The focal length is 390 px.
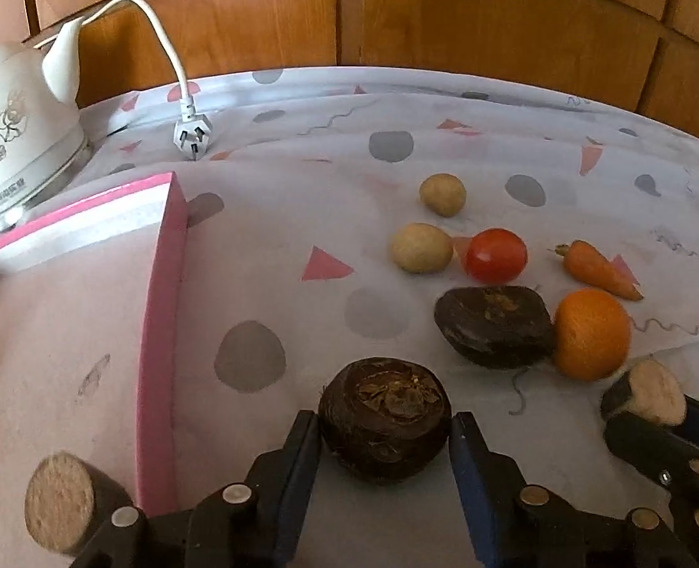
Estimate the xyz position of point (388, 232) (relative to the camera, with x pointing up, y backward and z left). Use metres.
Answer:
(0.028, -0.205, -0.021)

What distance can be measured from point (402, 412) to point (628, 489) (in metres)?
0.102

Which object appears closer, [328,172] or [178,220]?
[178,220]

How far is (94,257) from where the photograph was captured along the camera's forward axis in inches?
7.72

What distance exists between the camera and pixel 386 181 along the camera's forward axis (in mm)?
237

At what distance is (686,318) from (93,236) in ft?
1.220

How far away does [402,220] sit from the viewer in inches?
8.41

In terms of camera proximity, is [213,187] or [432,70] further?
[432,70]

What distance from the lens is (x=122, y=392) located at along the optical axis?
0.446 feet

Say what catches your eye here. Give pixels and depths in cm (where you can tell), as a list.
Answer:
- round dark taro [385, 418]: 10.8 cm
- white electric kettle [9, 134]
- pink box [162, 322]: 14.2 cm

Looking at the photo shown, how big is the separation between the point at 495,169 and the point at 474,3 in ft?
0.711

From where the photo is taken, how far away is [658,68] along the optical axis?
312 mm

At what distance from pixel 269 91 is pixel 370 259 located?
252 mm

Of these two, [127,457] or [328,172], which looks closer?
[127,457]

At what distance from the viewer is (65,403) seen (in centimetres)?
13.2

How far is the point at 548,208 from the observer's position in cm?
23.3

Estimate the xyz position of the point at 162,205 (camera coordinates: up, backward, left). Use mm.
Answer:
(48, -205, 111)

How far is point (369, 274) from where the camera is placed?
184 millimetres
